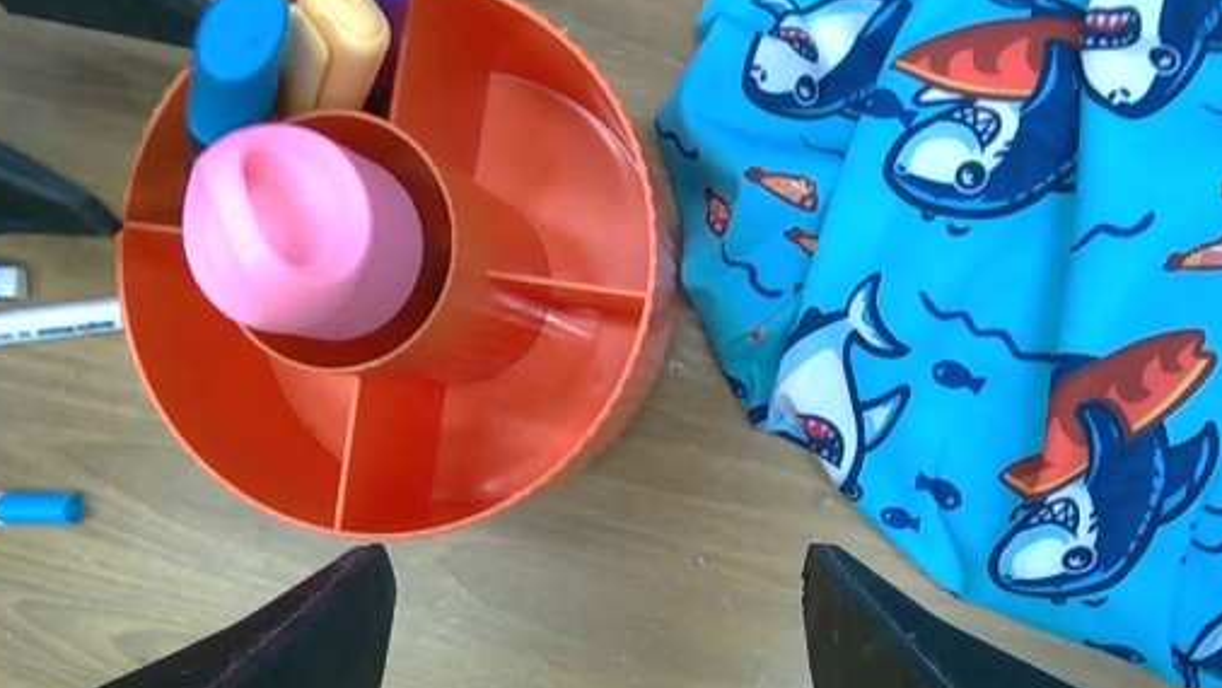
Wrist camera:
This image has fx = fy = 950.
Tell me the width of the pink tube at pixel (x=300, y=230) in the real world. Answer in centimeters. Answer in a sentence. In reality, the pink tube at pixel (x=300, y=230) is 4.8 cm wide.
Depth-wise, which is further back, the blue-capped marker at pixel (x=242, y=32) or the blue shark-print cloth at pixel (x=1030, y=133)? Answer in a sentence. Of the blue-capped marker at pixel (x=242, y=32) and the blue shark-print cloth at pixel (x=1030, y=133), the one farther from the camera is the blue shark-print cloth.
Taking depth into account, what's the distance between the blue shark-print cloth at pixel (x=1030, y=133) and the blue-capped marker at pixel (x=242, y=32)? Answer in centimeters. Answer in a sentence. Between the blue shark-print cloth at pixel (x=1030, y=133) and the blue-capped marker at pixel (x=242, y=32), the distance is 21.3 cm.
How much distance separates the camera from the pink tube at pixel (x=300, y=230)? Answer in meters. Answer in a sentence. From the viewpoint of this photo, the pink tube at pixel (x=300, y=230) is 0.185 m away.
